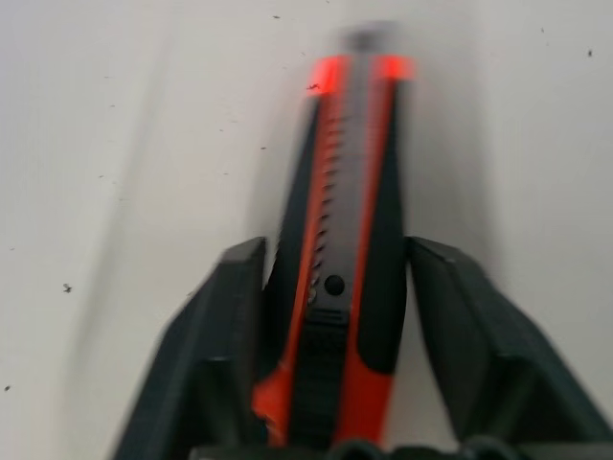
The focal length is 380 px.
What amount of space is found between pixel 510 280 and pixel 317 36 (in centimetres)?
9.9

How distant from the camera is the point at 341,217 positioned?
0.313 ft

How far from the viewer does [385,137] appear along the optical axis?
10.4 cm

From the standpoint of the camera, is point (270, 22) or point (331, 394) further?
point (270, 22)

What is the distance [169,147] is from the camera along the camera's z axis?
0.12 m

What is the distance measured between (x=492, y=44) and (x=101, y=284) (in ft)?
0.48

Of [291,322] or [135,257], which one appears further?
[135,257]

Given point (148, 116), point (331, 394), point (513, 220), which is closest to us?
point (331, 394)

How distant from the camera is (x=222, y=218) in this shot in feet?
0.35

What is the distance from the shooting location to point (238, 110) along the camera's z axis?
0.12 metres

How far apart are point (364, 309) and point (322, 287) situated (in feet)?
0.04

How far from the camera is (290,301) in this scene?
0.09m

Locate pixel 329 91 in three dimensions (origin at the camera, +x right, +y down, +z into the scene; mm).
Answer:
(7, -40, 109)

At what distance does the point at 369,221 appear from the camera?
0.10 meters

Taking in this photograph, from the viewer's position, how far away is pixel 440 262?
8.5cm

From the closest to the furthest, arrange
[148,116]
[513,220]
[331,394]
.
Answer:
[331,394] < [513,220] < [148,116]

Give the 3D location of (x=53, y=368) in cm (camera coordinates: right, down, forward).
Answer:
(-6.8, 3.7, 10.0)

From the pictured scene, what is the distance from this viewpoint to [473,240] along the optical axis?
0.10m

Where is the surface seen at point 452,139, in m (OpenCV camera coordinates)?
(0.044, -0.028, 0.113)

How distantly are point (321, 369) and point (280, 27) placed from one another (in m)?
0.12

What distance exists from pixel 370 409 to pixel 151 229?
78mm

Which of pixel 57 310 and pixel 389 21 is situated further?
pixel 389 21
